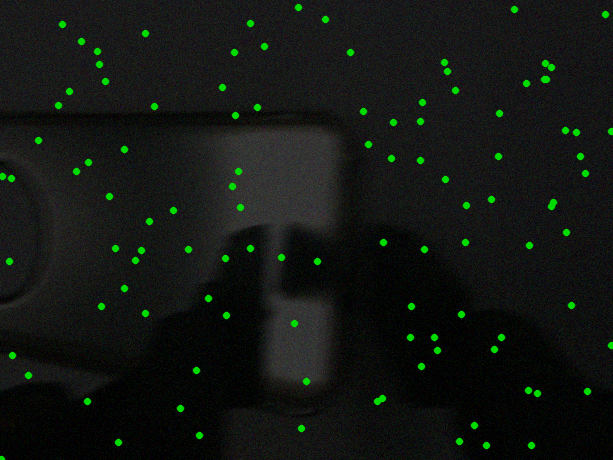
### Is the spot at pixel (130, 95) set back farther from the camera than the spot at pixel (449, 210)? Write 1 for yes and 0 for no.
1

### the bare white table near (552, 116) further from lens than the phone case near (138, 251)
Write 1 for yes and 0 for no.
0

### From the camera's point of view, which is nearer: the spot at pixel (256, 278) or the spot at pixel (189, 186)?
The closer one is the spot at pixel (256, 278).

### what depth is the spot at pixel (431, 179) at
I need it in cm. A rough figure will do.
About 11 centimetres from the camera.

